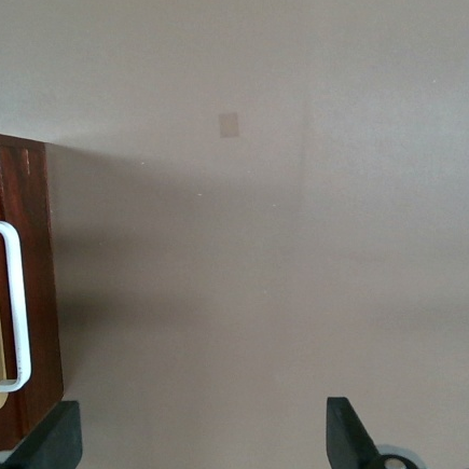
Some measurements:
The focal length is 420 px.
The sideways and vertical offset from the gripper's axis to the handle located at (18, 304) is 20 cm to the left and 4 cm down.
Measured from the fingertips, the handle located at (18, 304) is 31 cm away.
